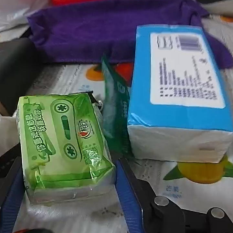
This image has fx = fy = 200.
- please estimate depth for point (132, 193)
Measure in centimetres. Digits only.
= 8.6
- When you look at this photo, can you tell me which of the two, point (13, 0) or the green tissue pack seen at (63, 144), is positioned farther away from the camera that took it?
= point (13, 0)
- If I'm looking through this camera, how far away is point (137, 36)? Measure in centimetres. Digits only.
= 22.4
- How far away does point (198, 169) sit from the point where this was shot? Measure in centimetres. Digits only.
= 17.2
